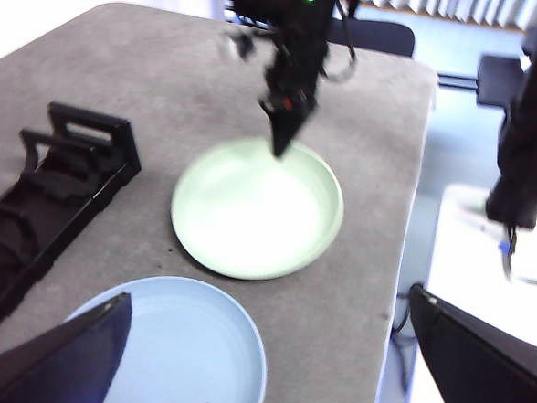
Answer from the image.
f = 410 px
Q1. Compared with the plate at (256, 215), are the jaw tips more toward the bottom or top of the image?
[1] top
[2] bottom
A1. 2

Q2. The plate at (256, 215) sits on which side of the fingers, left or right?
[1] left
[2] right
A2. 1

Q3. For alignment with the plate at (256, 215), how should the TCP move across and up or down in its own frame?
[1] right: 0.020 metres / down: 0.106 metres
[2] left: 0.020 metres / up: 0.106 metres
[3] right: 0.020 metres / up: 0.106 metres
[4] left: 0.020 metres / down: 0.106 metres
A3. 4

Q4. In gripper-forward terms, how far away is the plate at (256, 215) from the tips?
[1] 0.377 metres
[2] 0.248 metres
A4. 1

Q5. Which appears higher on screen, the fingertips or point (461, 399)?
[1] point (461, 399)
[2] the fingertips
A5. 2

